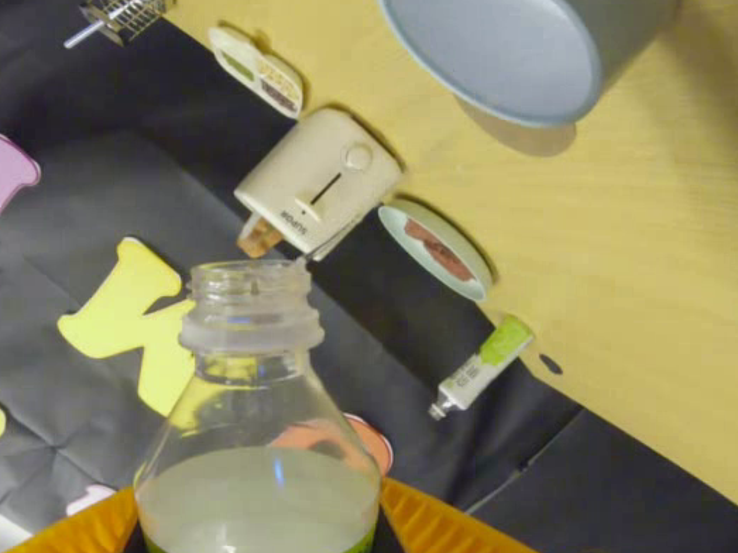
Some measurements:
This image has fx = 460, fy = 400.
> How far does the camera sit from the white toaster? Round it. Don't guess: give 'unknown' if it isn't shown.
Somewhere near 46 centimeters.
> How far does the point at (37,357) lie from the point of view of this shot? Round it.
Maybe 75 centimeters.
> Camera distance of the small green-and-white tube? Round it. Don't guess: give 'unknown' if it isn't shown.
68 centimeters.
